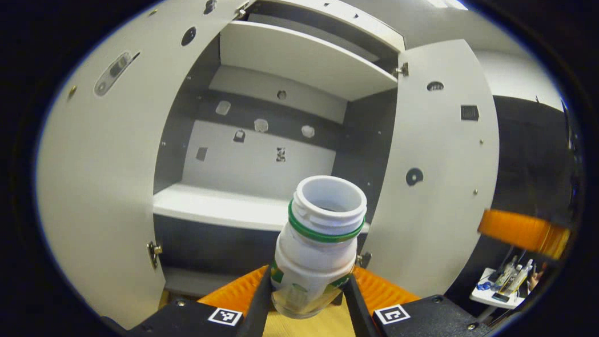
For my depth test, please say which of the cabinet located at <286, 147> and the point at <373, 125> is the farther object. That's the cabinet located at <286, 147>.
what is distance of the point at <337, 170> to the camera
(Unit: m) Around 0.62 m.
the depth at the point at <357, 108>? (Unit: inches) Maybe 23 in.
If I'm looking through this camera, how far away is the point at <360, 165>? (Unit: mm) It's about 517 mm away.
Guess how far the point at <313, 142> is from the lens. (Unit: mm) Somewhere near 610 mm.
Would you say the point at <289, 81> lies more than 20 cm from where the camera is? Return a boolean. true
